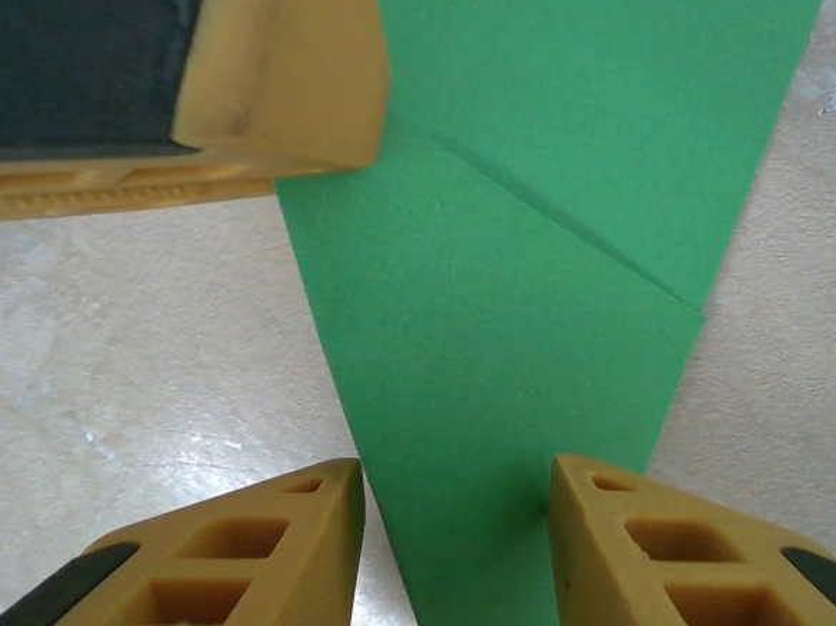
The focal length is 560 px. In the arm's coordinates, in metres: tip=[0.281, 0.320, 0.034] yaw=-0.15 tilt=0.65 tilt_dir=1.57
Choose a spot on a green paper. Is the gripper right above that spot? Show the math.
Green paper: pixel (493, 346)
Going straight down, the gripper lands at: (465, 471)
Gap right in the picture: about 0.006 m
Gap up in the picture: about 0.023 m
Picture right, in the arm's axes = (cos(yaw), sin(yaw)) = (cos(-0.15), sin(-0.15)) = (0.989, -0.149)
Picture up, in the arm's axes = (-sin(yaw), cos(yaw)) = (0.149, 0.989)
Move = gap right * picture right + gap up * picture up = 0.006 * (0.989, -0.149) + 0.023 * (0.149, 0.989) = (0.009, 0.022) m
Goal = tip + move = (0.281, 0.320) + (0.009, 0.022) = (0.290, 0.342) m
Length of the move = sqrt(0.009^2 + 0.022^2) = 0.024 m
Lined up (within 0.02 m)? 0.024 >= 0.02, so no
